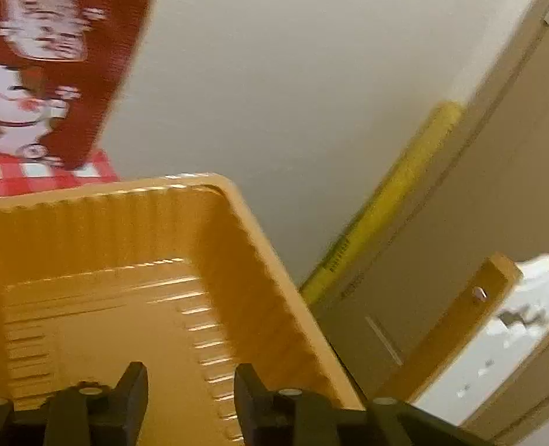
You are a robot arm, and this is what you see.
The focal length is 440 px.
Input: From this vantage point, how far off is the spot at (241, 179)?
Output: 42.0 inches.
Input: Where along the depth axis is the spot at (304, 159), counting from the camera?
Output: 45.5 inches.
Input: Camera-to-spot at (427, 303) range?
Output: 57.3 inches.
